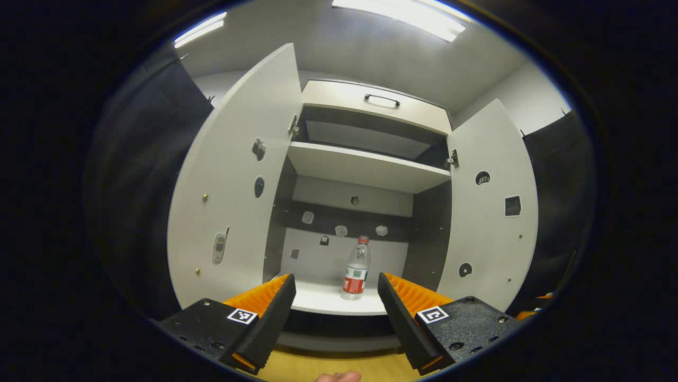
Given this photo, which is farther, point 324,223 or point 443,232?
point 324,223

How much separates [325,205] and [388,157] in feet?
1.061

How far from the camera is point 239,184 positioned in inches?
8.19

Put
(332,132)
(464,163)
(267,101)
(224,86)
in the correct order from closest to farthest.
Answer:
(267,101) < (464,163) < (332,132) < (224,86)

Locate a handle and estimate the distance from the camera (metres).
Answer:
(381, 100), 0.442 metres

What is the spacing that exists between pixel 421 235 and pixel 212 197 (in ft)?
1.987

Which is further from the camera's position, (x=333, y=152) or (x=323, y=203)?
(x=323, y=203)

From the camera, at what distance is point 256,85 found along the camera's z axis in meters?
0.170

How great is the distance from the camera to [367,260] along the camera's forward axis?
41.8 centimetres

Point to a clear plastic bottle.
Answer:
[356, 268]

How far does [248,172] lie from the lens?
0.737ft

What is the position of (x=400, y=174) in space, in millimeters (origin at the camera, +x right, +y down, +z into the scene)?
(187, -62, 483)

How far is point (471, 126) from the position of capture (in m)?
0.322

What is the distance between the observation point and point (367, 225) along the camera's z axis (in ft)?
2.060

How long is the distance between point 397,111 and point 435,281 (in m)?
0.589

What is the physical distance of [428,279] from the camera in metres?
0.411

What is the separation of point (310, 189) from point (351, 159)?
0.264 m

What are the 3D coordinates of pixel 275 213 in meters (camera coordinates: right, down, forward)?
(-0.174, 0.063, 0.444)

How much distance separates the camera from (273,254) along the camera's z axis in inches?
18.14
